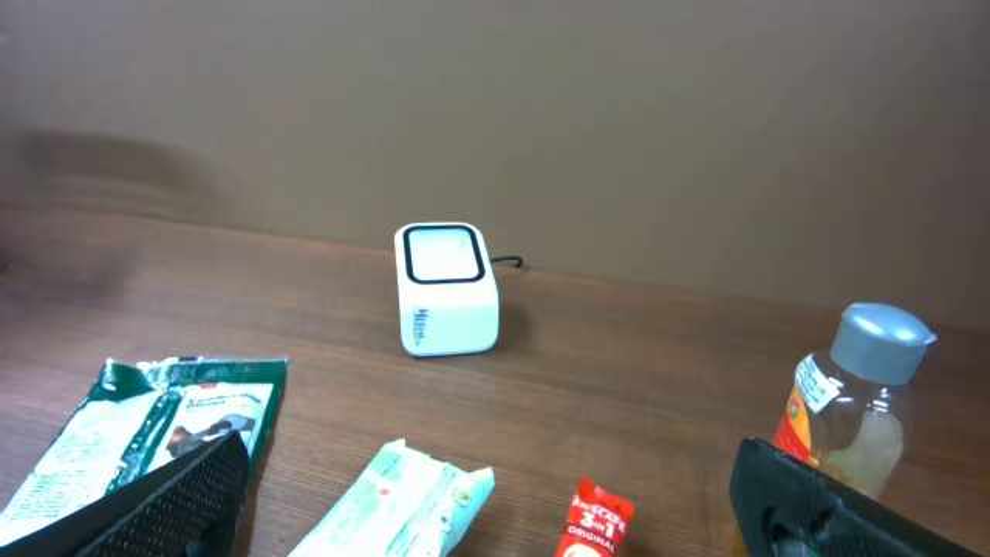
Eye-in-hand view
what correction lines the end effector up with the pale mint soft wipes pack seen at (404,512)? horizontal and vertical
A rough figure will do.
Answer: left 0.05 meters, then down 0.15 meters
Ignoring left-right and up-down, how far ahead of the fingers along the gripper's axis is the pale mint soft wipes pack seen at (404,512)? A rough figure will do.
Answer: approx. 0.12 meters
Tell me how the hand must move, in its own frame, to be at the packet seen at (599,515). A rough figure will do.
Answer: right 0.05 meters, then down 0.14 meters, then forward 0.11 meters
Forward distance along the tool axis, fingertips to the grey cap seen at (882,342)? A rough figure will do.
Answer: approx. 0.10 meters
Sideways distance, fingertips to the grey cap seen at (882,342)? A rough figure will do.
Answer: right 0.16 meters
